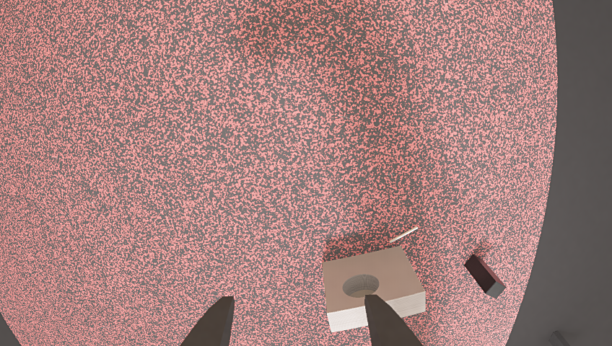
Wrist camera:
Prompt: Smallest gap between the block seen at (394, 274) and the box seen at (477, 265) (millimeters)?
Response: 96 millimetres

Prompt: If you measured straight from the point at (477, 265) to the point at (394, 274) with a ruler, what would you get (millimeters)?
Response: 138 millimetres

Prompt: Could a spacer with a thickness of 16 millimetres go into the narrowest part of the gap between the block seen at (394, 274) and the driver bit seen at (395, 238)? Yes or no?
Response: no

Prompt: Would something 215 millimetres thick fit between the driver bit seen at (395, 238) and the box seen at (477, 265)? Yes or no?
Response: no

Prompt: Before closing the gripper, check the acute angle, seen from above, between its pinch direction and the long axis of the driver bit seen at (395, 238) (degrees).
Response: 29 degrees

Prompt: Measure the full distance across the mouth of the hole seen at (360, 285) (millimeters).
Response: 41 millimetres

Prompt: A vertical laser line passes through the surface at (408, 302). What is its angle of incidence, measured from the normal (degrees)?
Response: 0 degrees

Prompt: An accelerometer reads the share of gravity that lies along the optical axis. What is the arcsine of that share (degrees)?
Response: 72 degrees

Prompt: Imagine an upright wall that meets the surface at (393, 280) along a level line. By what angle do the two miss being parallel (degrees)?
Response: 0 degrees

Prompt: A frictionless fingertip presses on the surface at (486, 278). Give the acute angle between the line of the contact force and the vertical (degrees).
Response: 90 degrees

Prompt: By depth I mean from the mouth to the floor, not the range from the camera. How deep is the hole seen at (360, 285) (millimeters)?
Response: 24 millimetres

